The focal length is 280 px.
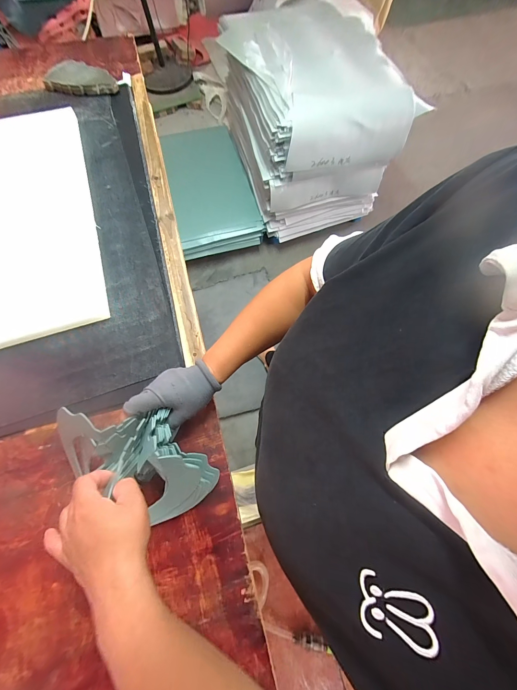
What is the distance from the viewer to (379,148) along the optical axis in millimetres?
1162

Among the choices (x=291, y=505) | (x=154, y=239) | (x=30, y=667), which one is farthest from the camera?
(x=154, y=239)

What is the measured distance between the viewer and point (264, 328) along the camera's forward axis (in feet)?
1.237

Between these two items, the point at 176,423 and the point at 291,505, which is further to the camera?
the point at 176,423

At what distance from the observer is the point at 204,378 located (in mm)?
378

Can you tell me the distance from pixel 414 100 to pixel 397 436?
4.727 ft

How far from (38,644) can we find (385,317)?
1.747 feet

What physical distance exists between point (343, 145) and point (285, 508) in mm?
1320

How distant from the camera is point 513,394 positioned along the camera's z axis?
0.486 feet

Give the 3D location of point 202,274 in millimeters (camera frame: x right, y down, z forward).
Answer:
(-317, -402, 1548)

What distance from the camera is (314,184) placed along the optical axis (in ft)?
4.050

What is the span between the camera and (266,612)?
522 millimetres

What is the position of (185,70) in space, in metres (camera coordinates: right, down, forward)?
(-0.514, -1.930, 1.880)

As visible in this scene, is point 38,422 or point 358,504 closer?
point 358,504

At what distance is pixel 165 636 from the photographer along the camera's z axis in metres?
0.223

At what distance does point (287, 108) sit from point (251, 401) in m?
1.186

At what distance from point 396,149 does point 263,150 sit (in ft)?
1.962

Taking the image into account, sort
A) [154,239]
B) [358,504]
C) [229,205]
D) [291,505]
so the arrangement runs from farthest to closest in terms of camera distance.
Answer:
[229,205], [154,239], [291,505], [358,504]

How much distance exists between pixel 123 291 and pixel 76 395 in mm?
196

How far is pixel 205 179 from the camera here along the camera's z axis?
4.868 feet

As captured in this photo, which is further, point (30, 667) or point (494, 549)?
point (30, 667)

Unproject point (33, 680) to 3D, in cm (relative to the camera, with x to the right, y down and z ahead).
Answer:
(-25.5, 37.9, 33.1)

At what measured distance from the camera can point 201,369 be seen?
385mm
